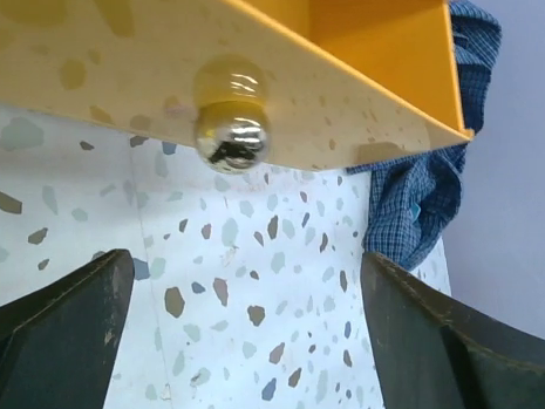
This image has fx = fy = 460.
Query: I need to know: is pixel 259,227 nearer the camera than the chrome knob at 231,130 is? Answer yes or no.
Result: no
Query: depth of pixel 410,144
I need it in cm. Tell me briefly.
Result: In camera coordinates, pixel 410,144 has a depth of 18.9 cm.
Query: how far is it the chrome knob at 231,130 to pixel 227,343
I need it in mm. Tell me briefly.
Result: From the chrome knob at 231,130 to pixel 227,343 it is 219 mm.
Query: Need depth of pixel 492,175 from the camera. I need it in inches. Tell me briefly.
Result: The camera sees pixel 492,175 at a depth of 26.4 in.
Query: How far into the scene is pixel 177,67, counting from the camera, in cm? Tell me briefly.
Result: The z-distance from the camera to pixel 177,67 is 10.5 cm.
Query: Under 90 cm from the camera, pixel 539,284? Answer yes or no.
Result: yes
